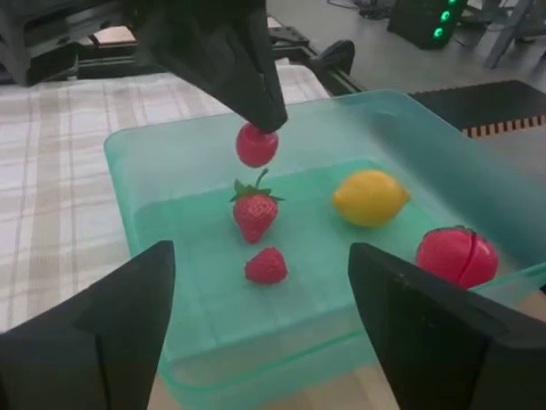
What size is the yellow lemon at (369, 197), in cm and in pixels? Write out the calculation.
Actual size ≈ 4.5 cm
Edges: (349, 220), (390, 175)
Size in the image = √((390 - 349)² + (220 - 175)²) = 61 px
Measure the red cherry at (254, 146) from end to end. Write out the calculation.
Actual size ≈ 2.2 cm
Edges: (237, 140), (274, 154)
Size in the image = √((274 - 237)² + (154 - 140)²) = 40 px
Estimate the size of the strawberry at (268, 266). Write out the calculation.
Actual size ≈ 2.6 cm
Edges: (246, 272), (284, 262)
Size in the image = √((284 - 246)² + (272 - 262)²) = 39 px
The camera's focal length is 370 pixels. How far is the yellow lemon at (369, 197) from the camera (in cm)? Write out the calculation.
Distance from the camera = focal length · actual size / size in the image = 370 · 4.5 / 61 = 27.3 cm
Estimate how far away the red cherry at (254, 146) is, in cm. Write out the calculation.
Distance from the camera = focal length · actual size / size in the image = 370 · 2.2 / 40 = 20.4 cm
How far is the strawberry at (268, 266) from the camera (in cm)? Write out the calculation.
Distance from the camera = focal length · actual size / size in the image = 370 · 2.6 / 39 = 24.7 cm
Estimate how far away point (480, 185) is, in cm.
27.2
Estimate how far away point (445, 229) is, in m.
0.241
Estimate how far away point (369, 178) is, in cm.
27.3
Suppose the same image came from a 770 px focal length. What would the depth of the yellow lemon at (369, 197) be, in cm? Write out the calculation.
Distance from the camera = focal length · actual size / size in the image = 770 · 4.5 / 61 = 56.8 cm
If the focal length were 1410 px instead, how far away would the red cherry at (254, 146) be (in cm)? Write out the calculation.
Distance from the camera = focal length · actual size / size in the image = 1410 · 2.2 / 40 = 77.6 cm
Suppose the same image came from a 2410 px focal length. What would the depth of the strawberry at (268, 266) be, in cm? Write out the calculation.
Distance from the camera = focal length · actual size / size in the image = 2410 · 2.6 / 39 = 160.7 cm
